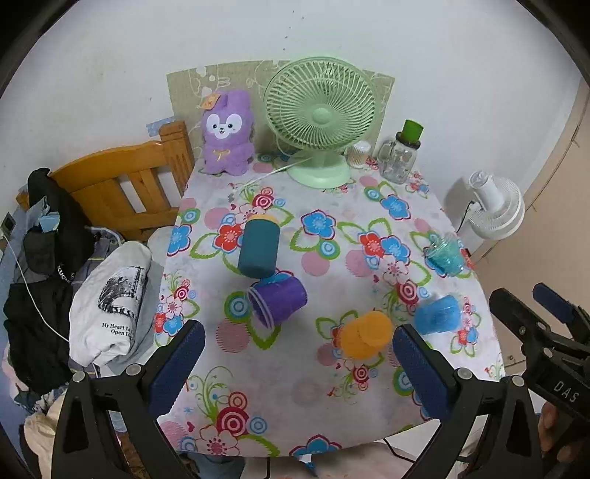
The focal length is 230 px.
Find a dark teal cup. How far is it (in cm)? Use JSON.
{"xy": [258, 251], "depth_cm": 37.8}
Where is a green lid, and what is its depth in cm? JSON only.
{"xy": [412, 130], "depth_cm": 46.0}
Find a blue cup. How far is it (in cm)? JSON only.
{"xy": [439, 313], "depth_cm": 32.6}
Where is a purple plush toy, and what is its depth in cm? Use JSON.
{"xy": [227, 138], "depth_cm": 47.8}
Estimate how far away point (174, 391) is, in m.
0.071
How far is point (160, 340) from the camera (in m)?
0.324
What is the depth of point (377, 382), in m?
0.315
